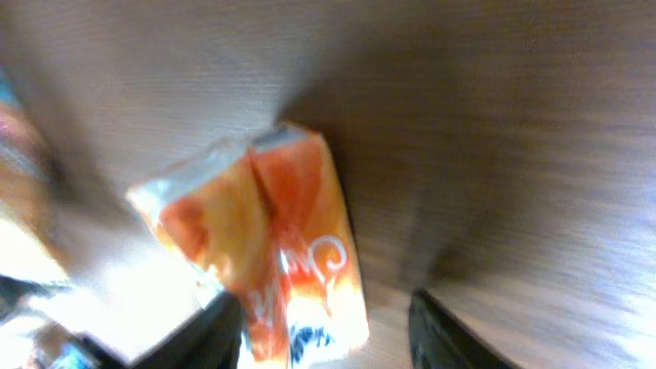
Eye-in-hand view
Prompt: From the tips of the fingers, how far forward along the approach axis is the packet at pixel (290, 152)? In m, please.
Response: 0.006 meters.

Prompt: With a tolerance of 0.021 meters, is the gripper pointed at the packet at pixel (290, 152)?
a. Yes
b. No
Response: b

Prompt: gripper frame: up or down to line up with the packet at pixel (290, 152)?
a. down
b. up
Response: b

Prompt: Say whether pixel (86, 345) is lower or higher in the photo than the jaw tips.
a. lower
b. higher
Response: a

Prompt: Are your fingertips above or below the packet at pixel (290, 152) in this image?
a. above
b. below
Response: b

